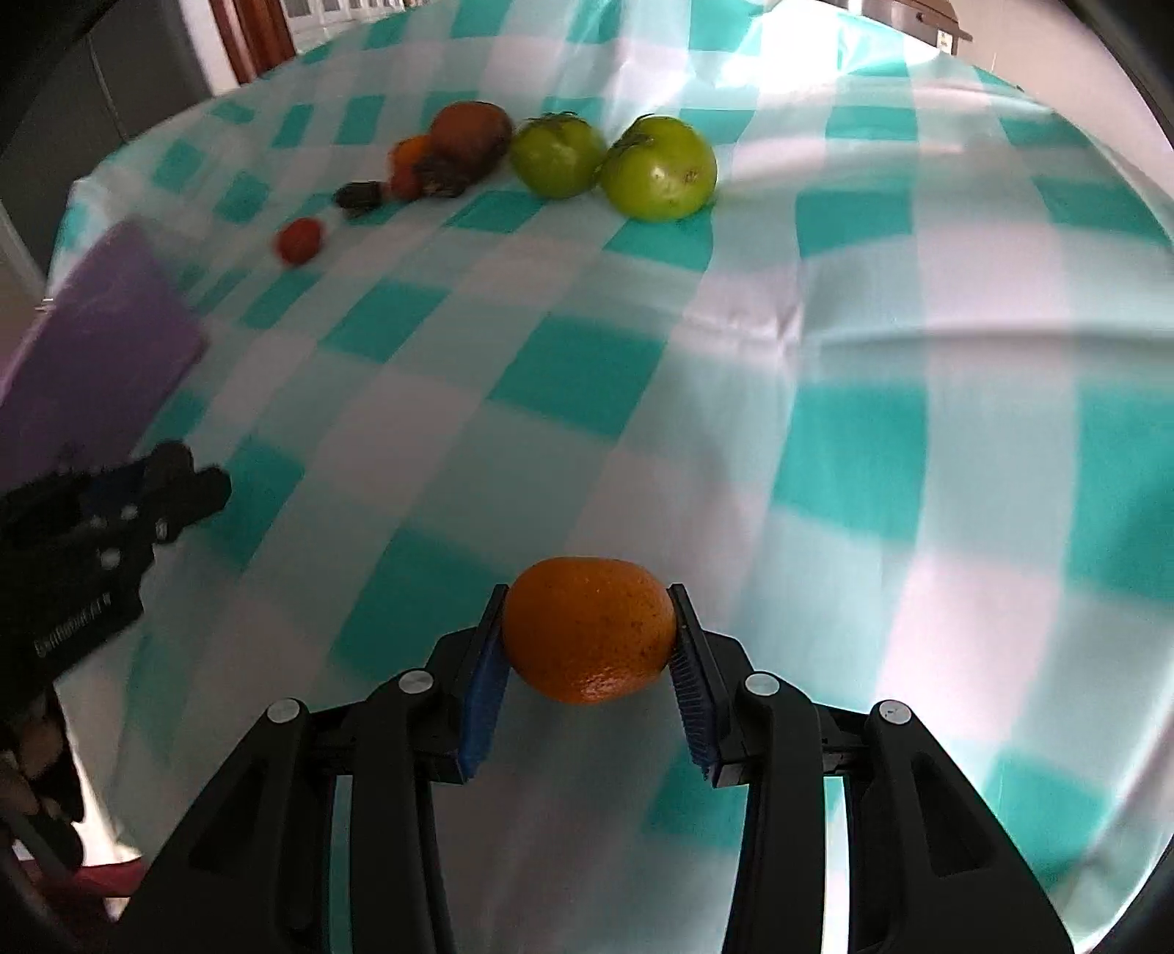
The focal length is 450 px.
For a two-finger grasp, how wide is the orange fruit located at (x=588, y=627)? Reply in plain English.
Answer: Roughly 1.6 inches.
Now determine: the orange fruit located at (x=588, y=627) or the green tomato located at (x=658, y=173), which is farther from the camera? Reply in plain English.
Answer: Probably the green tomato.
